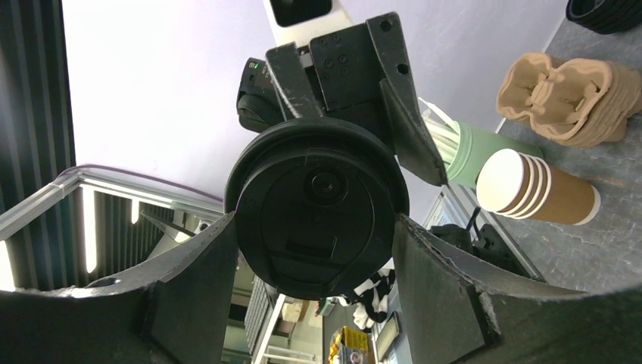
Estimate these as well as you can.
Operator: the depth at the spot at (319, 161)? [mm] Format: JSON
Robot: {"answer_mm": 130}
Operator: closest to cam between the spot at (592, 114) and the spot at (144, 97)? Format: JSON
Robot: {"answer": "spot at (592, 114)"}
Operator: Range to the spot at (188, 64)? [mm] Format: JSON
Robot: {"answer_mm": 696}
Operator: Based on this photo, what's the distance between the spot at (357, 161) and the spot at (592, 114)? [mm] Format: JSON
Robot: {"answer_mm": 413}
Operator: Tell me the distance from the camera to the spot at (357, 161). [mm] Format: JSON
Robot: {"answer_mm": 132}
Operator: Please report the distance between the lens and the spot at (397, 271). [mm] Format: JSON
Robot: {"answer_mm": 131}
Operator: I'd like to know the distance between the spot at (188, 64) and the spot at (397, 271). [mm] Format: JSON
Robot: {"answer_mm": 707}
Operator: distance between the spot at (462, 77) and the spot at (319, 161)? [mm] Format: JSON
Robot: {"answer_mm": 692}
